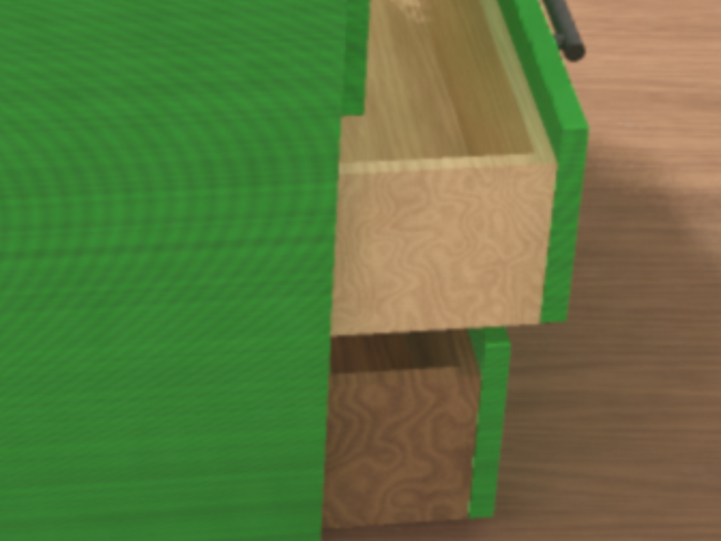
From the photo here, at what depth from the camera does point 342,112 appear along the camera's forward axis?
1.06 meters

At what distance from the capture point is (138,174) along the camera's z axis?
105.0 cm

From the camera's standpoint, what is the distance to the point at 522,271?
1.13 meters

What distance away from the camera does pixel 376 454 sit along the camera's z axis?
3.878ft

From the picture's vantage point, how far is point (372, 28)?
1338 millimetres

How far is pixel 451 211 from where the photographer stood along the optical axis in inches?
43.40

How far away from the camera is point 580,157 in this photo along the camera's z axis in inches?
43.02

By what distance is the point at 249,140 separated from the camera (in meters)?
1.05

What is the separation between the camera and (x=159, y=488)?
1.16 meters
